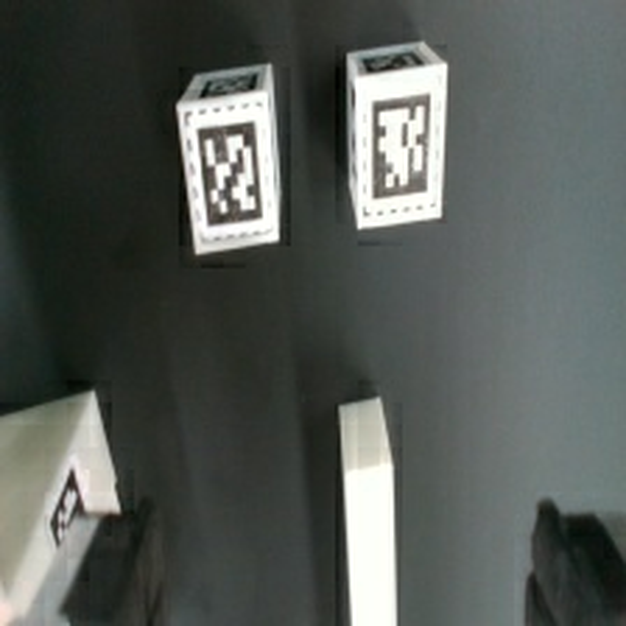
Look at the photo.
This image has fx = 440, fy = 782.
[request] How wide do my fingers need to spread to hold the cube at x=395, y=93?
A) 32 millimetres B) 56 millimetres C) 18 millimetres
[reply] A
[request] What's the distance to the cube at x=395, y=93 from the camera position?
A) 75 millimetres B) 151 millimetres
[reply] B
